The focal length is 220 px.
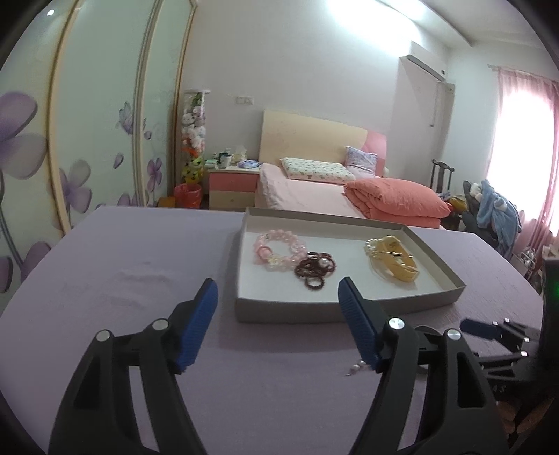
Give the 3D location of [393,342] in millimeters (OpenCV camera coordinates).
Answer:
(43, 42, 63)

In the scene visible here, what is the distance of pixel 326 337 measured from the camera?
0.19 meters

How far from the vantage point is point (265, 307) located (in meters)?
0.19

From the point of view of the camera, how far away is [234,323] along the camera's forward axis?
0.20m

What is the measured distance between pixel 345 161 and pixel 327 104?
679 mm

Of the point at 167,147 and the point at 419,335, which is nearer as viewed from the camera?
the point at 419,335

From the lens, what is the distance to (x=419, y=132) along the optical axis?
7.536ft

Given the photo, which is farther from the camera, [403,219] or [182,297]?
[403,219]

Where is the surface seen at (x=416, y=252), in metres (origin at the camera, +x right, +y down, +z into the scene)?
(0.268, 0.048, 0.353)

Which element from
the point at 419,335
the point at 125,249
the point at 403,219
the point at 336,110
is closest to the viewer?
the point at 419,335

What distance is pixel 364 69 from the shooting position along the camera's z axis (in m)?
1.84

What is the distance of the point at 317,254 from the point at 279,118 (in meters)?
2.02

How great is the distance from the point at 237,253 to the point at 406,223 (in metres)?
1.33

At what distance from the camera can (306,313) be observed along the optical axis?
0.638ft

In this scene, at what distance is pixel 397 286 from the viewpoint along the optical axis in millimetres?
273

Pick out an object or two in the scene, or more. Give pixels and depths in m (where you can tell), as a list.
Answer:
- shallow grey tray (314, 310): 0.193 m
- nightstand (231, 187): 1.923 m
- pink bead bracelet (278, 251)
- purple tablecloth (122, 280): 0.209 m
- pearl ring (314, 270)
- pearl bracelet (359, 365)

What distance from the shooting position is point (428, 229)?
0.50 metres

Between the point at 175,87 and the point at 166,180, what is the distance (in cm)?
94.6
